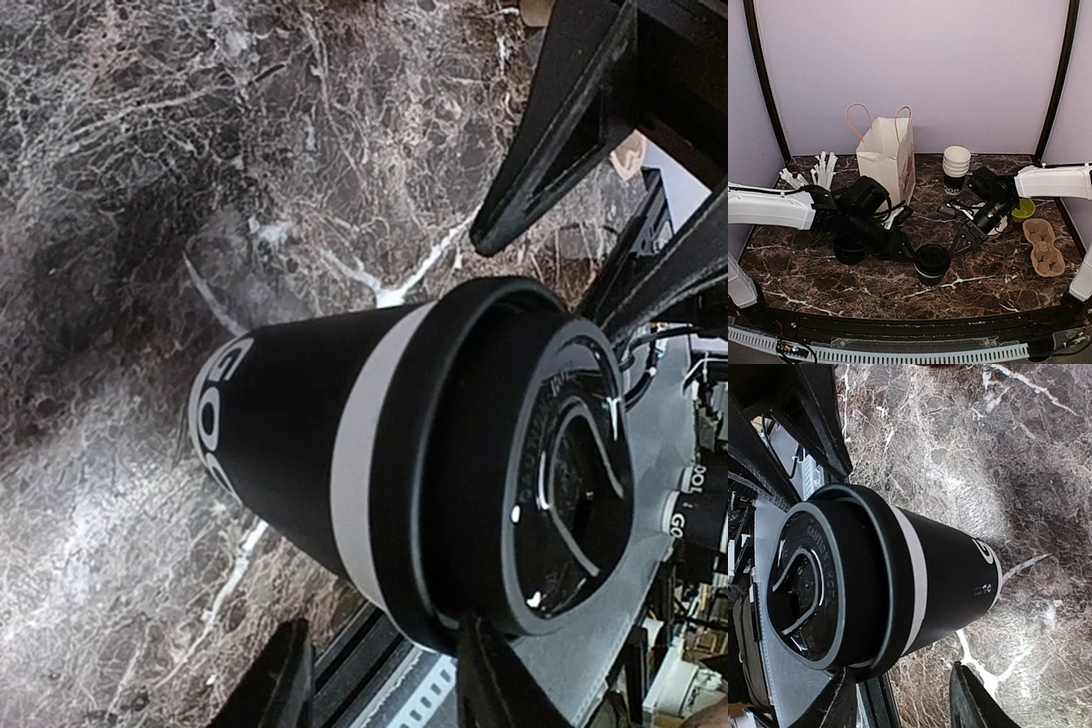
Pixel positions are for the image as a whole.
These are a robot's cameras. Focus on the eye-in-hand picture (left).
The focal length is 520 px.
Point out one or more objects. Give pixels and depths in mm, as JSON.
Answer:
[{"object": "black plastic lid", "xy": [556, 473], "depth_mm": 100}]

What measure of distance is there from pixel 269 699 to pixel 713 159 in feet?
0.585

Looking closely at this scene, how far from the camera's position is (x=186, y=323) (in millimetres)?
173

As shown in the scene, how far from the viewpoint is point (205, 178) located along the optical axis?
17.3 cm

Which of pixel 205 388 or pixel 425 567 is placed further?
pixel 205 388

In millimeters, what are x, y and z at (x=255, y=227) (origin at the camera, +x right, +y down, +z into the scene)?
(-41, -51, 189)

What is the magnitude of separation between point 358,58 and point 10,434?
0.212 m

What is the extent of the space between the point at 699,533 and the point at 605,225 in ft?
1.470

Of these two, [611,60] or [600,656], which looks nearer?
[611,60]

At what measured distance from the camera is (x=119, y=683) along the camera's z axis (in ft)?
0.514

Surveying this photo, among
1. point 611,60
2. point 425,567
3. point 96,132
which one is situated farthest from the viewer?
point 96,132

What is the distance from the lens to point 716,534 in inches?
21.58

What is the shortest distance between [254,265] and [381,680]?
22.7 centimetres

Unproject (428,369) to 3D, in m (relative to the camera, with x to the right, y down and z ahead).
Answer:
(0.011, 0.001, 0.091)

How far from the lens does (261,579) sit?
0.200 m

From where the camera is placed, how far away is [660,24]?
97 millimetres

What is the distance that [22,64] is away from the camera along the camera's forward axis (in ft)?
0.402

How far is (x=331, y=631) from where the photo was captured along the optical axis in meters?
0.228
